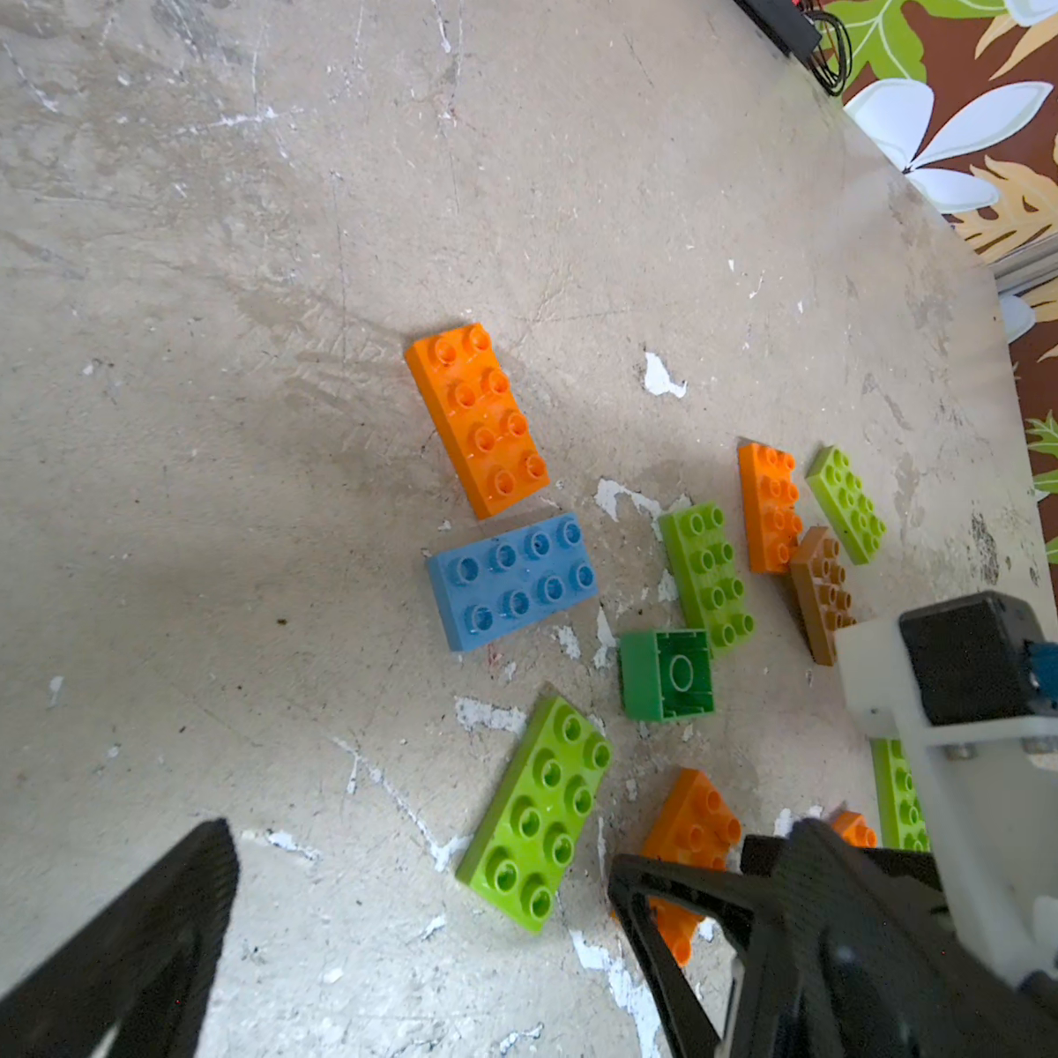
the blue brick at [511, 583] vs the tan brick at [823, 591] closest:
The blue brick.
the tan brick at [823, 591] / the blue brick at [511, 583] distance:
183 mm.
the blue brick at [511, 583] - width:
30 mm.
